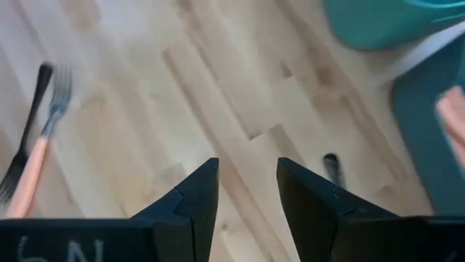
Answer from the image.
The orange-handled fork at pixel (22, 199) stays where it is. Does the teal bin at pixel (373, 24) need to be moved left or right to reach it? left
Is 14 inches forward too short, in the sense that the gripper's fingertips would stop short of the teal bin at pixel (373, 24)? no
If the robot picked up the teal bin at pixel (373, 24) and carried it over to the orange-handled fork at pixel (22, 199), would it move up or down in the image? down
